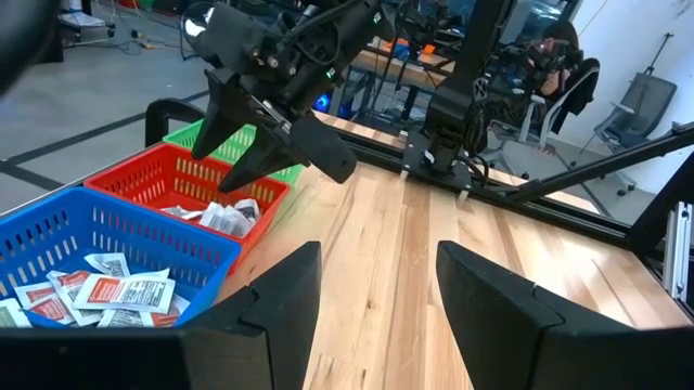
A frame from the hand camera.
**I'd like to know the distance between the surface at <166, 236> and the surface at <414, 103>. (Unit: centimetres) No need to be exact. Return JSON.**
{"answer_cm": 306}

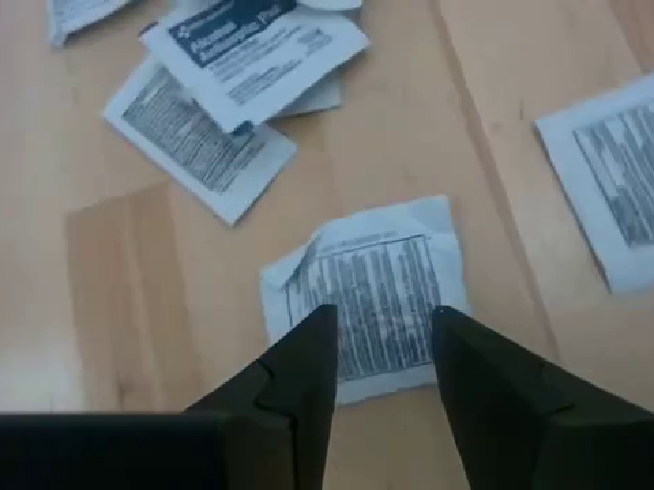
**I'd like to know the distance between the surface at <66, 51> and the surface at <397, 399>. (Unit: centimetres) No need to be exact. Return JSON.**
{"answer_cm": 16}

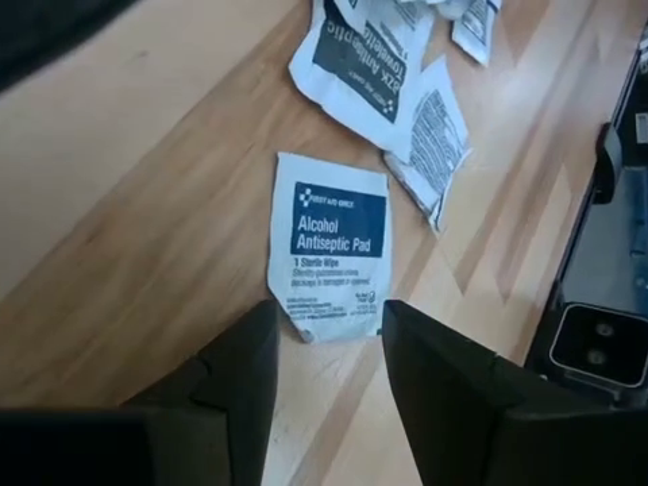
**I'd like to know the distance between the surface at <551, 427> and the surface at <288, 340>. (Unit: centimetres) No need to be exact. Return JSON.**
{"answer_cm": 5}

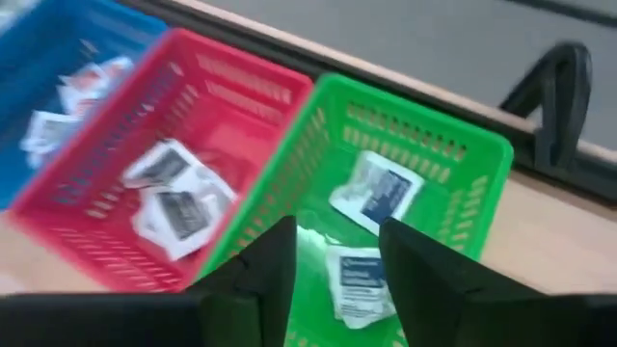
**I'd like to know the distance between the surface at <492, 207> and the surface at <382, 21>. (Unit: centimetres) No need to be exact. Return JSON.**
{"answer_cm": 147}

